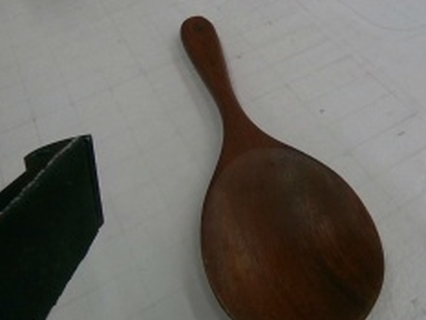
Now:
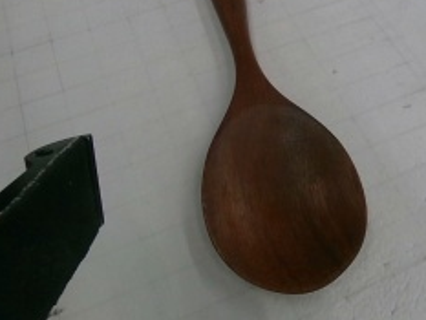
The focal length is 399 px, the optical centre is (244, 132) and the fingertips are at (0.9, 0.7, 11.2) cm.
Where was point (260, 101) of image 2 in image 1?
[251, 147]
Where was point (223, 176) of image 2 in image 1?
[223, 228]
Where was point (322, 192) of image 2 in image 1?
[330, 231]
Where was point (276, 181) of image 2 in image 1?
[280, 226]
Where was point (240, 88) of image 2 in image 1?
[229, 137]
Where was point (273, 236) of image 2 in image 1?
[285, 286]
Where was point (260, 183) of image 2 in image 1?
[263, 231]
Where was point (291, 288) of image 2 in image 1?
out of view
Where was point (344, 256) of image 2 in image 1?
[366, 298]
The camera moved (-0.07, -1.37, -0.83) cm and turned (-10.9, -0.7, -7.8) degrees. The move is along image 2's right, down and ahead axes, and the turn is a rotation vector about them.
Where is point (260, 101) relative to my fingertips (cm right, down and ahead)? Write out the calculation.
Same point in image 1: (251, 147)
Lens distortion: small
With the camera's turn undone = (251, 147) rotated by (10.9, 0.7, 7.8) degrees = (259, 72)
Shift in y = 72 − 101 = -29 px
Pixels from centre = 72 − 132 = -60 px
Depth = (focal length × move down − pixels from centre × move ahead) / shift = (399 × (-1.37) − (-60) × (-0.83)) / (-29) = (-546.63 − 49.8) / (-29) = -596.43 / (-29) = 20.6 cm
Right of the camera = (x − centre x) × depth / focal length = (260 − 244) × 20.6 / 399 = 0.8 cm
Down from the camera = (y − centre y) × depth / focal length = (101 − 132) × 20.6 / 399 = -1.6 cm
From the fingertips = (right, down, depth) − fingertips = (0.8, -1.6, 20.6) − (0.9, 0.7, 11.2) = (-0.1, -2.3, 9.4) cm
Between the fingers? no
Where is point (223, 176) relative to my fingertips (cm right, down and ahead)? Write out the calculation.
Same point in image 1: (223, 228)
Lens distortion: small
With the camera's turn undone = (223, 228) rotated by (10.9, 0.7, 7.8) degrees = (221, 147)
Shift in y = 147 − 176 = -29 px
Pixels from centre = 147 − 132 = 15 px
Depth = (focal length × move down − pixels from centre × move ahead) / shift = (399 × (-1.37) − 15 × (-0.83)) / (-29) = (-546.63 − (-12.45)) / (-29) = -534.18 / (-29) = 18.4 cm
Right of the camera = (x − centre x) × depth / focal length = (223 − 244) × 18.4 / 399 = -1.0 cm
Down from the camera = (y − centre y) × depth / focal length = (176 − 132) × 18.4 / 399 = 2.0 cm
From the fingertips = (right, down, depth) − fingertips = (-1.0, 2.0, 18.4) − (0.9, 0.7, 11.2) = (-1.9, 1.3, 7.2) cm
Between the fingers? no
